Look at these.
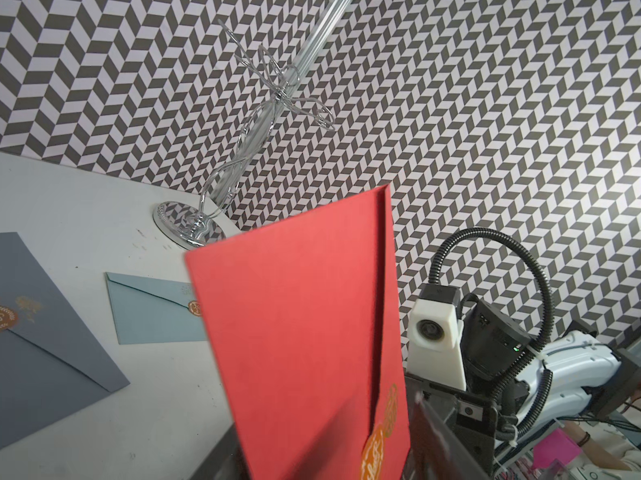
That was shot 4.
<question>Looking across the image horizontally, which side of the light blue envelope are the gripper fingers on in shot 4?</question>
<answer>right</answer>
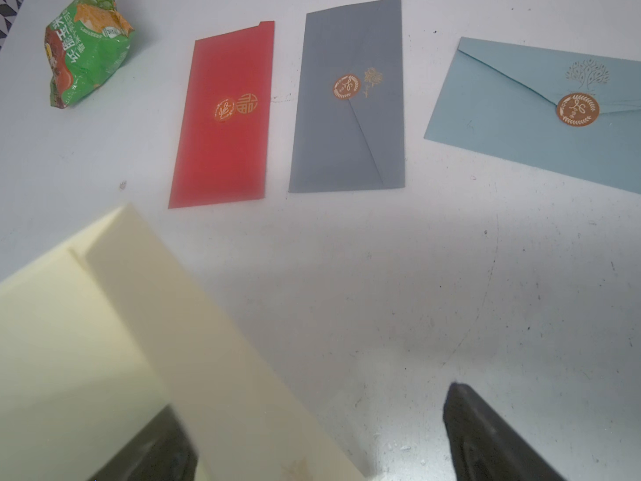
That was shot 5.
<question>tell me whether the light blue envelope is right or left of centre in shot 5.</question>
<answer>right</answer>
